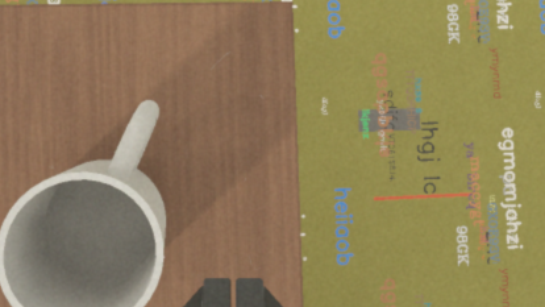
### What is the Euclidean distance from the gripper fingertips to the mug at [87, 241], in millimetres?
Looks like 200 mm.

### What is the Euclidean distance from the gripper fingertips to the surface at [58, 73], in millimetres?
Looks like 219 mm.

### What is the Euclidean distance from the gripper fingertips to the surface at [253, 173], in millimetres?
Looks like 196 mm.

